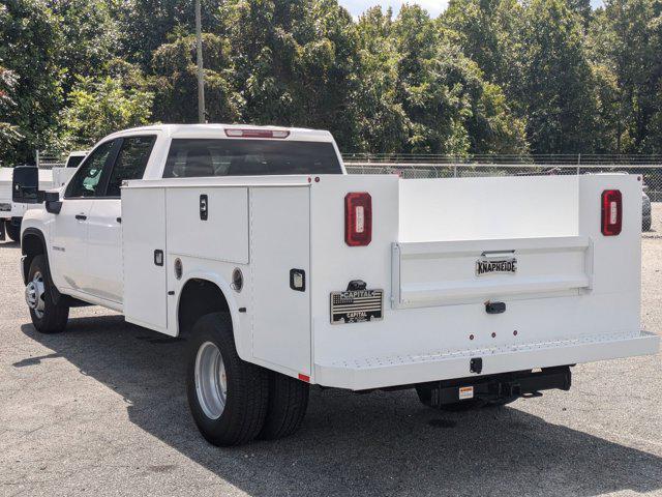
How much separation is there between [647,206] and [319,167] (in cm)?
1749

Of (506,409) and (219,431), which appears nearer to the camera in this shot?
(219,431)

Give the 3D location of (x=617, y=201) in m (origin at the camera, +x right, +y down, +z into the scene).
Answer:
(1.83, -0.30, 5.60)

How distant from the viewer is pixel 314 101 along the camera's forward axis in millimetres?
39406

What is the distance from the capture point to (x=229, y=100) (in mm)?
36531

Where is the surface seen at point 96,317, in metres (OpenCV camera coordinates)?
(-2.88, 0.85, 10.73)

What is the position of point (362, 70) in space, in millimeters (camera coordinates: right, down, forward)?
(1436, -8077, 39781)

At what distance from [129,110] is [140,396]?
25.4 meters

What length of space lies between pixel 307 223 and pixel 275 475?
62.3 inches

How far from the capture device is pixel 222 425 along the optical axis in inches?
218

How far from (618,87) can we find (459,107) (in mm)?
24550

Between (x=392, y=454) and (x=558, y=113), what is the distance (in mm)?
63061

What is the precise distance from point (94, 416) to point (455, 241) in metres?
3.12

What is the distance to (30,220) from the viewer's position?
9.43m

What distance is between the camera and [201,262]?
5.79 metres

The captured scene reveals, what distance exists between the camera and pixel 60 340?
30.3ft

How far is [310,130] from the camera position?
8125 mm

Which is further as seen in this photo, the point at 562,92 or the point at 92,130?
the point at 562,92

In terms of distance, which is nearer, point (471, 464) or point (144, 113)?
point (471, 464)

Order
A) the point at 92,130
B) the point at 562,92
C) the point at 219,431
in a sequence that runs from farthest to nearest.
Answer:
the point at 562,92 → the point at 92,130 → the point at 219,431

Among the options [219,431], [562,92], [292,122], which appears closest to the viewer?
[219,431]

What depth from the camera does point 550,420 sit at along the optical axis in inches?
251

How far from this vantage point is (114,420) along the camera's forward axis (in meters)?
6.36
